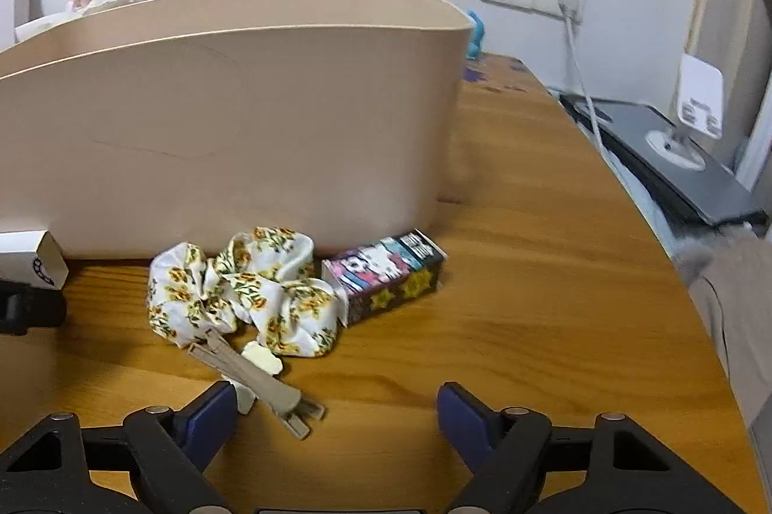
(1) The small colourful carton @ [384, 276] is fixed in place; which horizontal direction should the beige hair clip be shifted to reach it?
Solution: right
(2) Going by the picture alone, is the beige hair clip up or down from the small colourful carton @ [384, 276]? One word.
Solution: down
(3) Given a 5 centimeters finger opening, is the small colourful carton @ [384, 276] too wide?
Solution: No
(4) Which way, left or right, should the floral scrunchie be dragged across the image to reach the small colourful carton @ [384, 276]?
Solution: right
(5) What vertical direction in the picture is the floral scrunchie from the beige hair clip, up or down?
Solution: up
